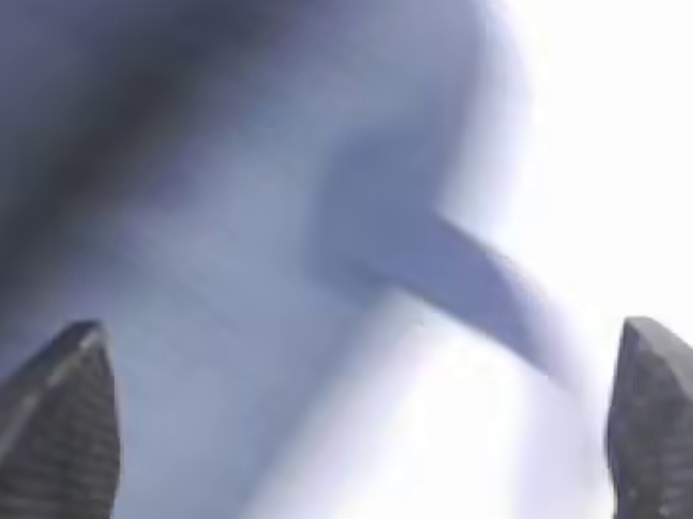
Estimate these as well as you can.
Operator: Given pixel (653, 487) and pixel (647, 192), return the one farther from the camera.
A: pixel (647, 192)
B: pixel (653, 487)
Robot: A: pixel (647, 192)
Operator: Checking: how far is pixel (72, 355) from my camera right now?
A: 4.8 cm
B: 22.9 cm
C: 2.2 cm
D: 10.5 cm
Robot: D: 10.5 cm
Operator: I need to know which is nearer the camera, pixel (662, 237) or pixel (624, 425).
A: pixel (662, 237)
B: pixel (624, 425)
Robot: B: pixel (624, 425)
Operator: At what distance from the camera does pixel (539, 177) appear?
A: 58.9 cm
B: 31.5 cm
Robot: B: 31.5 cm
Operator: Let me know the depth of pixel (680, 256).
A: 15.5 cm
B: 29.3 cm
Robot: B: 29.3 cm
